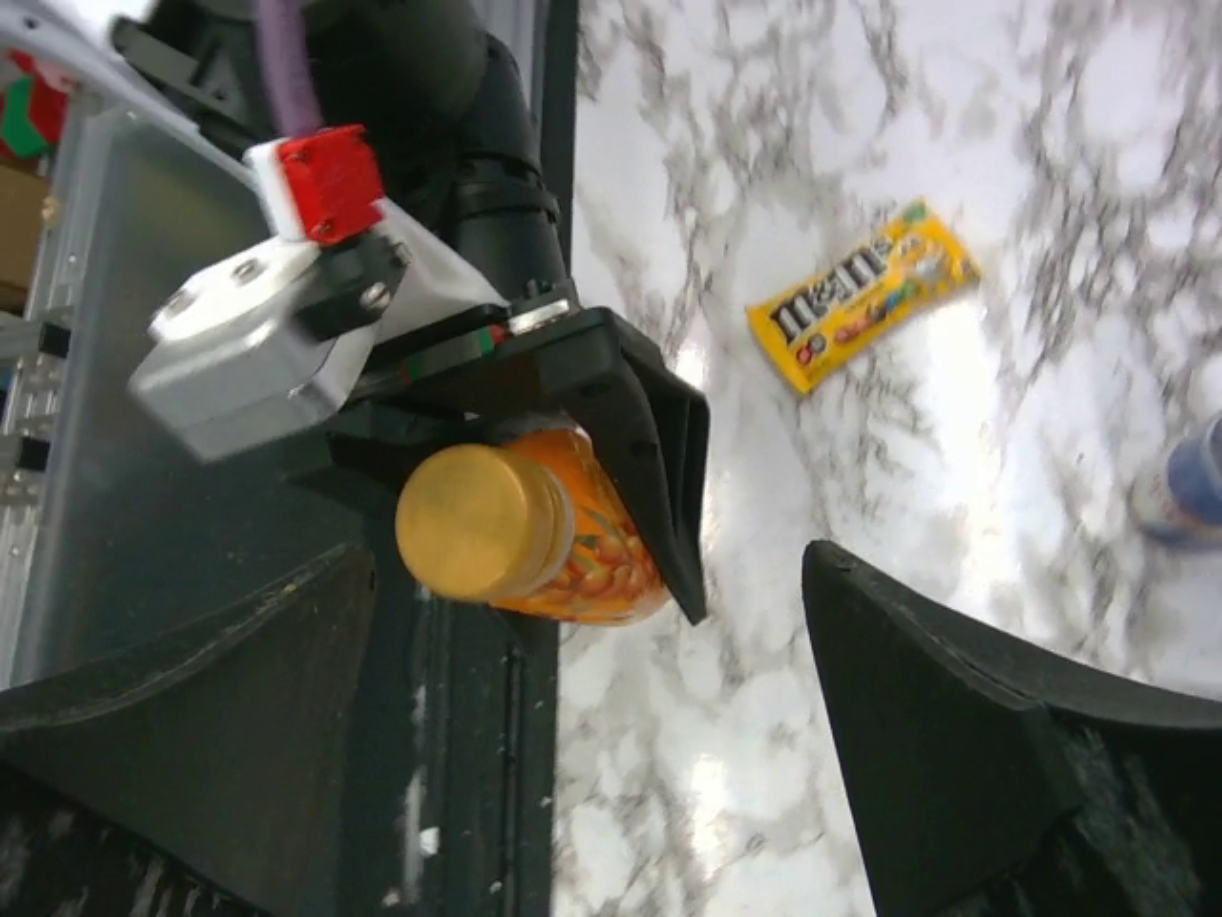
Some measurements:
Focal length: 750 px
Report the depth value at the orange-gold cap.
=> From the lens, the orange-gold cap is about 18.8 centimeters away.
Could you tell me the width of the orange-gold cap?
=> The true width of the orange-gold cap is 4.2 centimeters.
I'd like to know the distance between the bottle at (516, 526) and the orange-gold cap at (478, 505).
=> The estimated distance from the orange-gold cap at (478, 505) to the bottle at (516, 526) is 1.2 centimeters.
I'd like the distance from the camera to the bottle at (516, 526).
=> Measured from the camera, the bottle at (516, 526) is 18.3 centimeters away.
